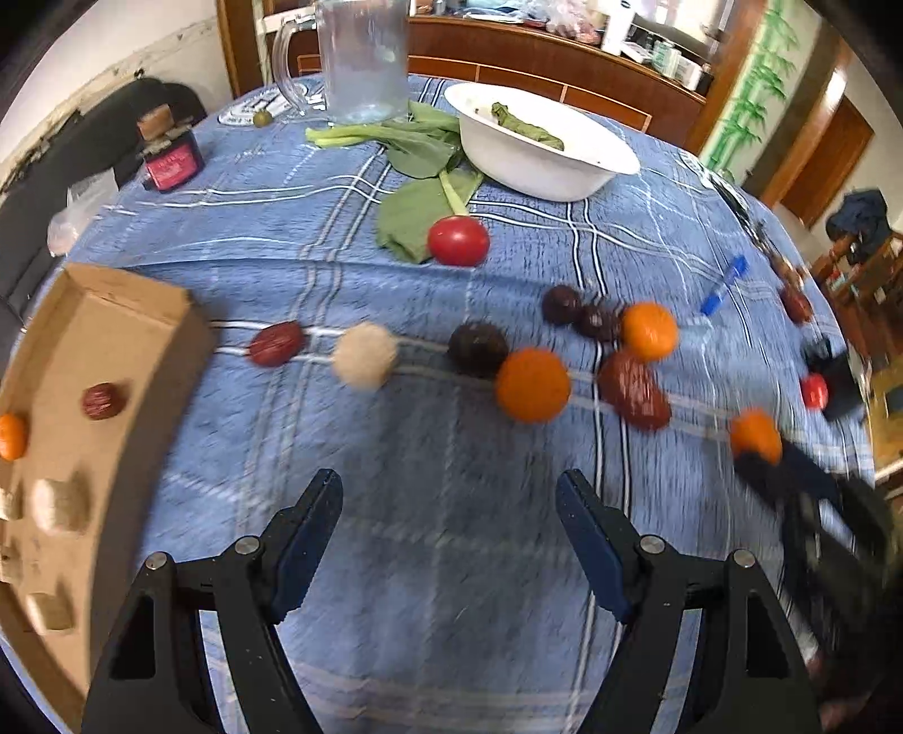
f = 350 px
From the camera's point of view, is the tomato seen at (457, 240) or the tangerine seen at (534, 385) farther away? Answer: tomato
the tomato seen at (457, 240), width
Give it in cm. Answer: 3.3
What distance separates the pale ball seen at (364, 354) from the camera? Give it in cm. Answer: 14.1
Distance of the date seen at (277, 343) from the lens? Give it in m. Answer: 0.146
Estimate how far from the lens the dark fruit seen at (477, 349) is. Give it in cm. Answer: 14.7
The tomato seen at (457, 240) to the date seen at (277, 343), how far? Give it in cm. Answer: 10.3
